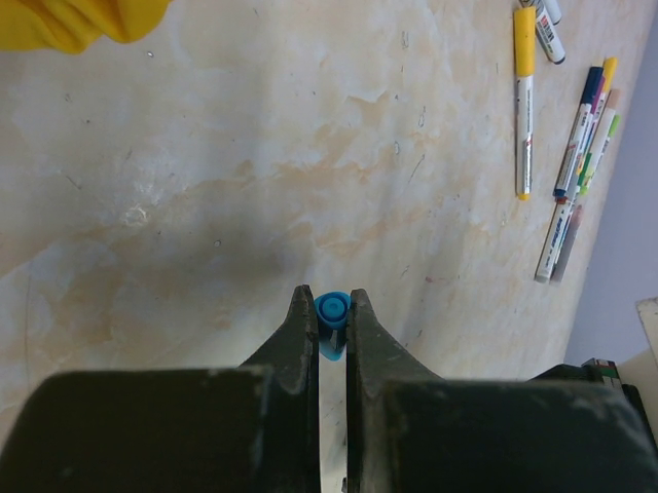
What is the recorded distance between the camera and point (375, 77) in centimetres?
17.0

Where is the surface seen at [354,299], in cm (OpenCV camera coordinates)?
(0.6, 1.7, 12.8)

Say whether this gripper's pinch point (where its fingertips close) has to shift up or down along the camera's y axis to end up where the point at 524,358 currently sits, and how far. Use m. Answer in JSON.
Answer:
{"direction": "down", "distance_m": 0.116}

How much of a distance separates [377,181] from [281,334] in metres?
0.108

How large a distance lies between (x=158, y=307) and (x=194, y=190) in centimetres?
3.7

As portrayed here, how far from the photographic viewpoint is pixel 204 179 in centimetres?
12.2

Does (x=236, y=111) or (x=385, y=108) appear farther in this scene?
(x=385, y=108)

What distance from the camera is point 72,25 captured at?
0.255ft

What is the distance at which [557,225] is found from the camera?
0.426m

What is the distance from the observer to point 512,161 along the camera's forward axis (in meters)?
0.308

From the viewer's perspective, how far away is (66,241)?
0.099m

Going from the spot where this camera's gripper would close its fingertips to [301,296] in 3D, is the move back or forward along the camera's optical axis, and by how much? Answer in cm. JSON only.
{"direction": "back", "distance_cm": 1.8}

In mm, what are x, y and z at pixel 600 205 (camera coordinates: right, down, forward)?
(426, -66, 635)

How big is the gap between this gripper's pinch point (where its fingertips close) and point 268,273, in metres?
0.027

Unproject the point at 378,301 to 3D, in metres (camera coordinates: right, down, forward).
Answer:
(0.023, 0.028, 0.210)

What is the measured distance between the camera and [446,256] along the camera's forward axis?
0.259 metres

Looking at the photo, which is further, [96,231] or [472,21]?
[472,21]

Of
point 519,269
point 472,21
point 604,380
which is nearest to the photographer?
point 604,380

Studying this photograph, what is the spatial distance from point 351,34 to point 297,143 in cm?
4.9

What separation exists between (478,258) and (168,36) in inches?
10.01

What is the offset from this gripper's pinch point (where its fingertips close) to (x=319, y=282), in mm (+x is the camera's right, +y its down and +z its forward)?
(-7, -4, 23)

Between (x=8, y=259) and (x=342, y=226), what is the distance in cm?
11.6

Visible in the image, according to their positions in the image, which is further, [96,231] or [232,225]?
[232,225]

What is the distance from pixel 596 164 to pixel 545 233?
138 millimetres

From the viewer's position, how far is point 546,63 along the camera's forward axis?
31.5 cm

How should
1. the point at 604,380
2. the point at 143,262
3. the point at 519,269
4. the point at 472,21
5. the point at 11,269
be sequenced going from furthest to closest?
the point at 519,269 > the point at 472,21 > the point at 604,380 > the point at 143,262 > the point at 11,269

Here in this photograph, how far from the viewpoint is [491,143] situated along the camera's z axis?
0.272 metres
